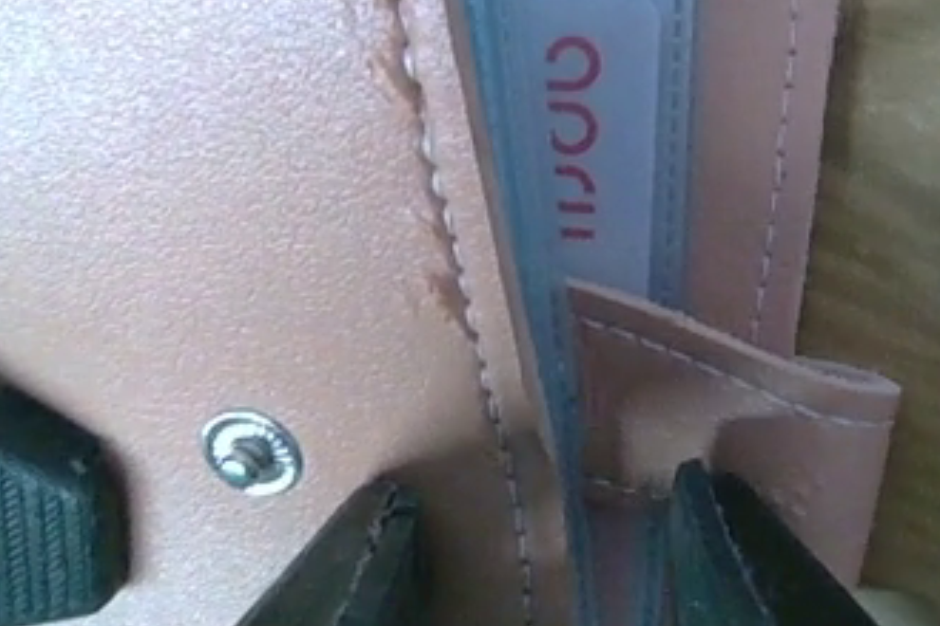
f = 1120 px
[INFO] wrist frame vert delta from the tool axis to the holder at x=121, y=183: 0.033 metres up
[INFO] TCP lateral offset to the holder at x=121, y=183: 0.033 metres to the left
